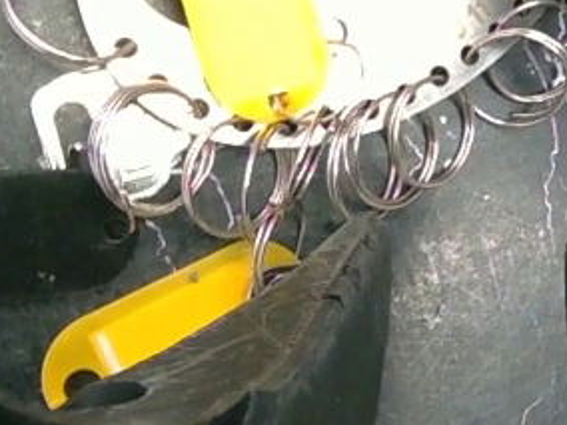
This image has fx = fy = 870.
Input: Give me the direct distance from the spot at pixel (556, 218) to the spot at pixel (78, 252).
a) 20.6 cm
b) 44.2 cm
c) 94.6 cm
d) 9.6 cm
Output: d) 9.6 cm
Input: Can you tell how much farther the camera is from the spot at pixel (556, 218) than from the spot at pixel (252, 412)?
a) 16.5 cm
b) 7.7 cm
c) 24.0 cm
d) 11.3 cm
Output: d) 11.3 cm
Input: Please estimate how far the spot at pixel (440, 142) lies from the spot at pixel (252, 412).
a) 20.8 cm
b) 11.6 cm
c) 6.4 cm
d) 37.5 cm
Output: b) 11.6 cm
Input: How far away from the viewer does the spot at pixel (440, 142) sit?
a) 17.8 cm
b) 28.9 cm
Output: a) 17.8 cm
